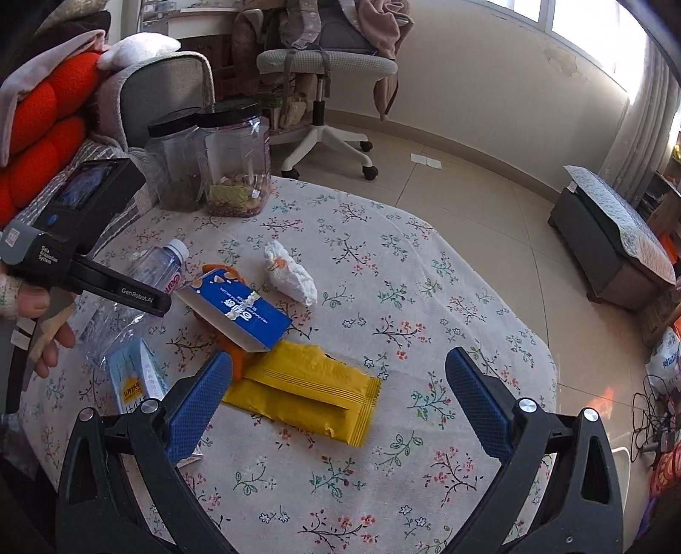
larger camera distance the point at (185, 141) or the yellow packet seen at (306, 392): point at (185, 141)
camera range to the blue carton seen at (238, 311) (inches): 8
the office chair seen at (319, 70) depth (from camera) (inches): 24
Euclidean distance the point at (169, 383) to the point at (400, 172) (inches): 45
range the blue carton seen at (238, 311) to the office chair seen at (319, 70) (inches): 31
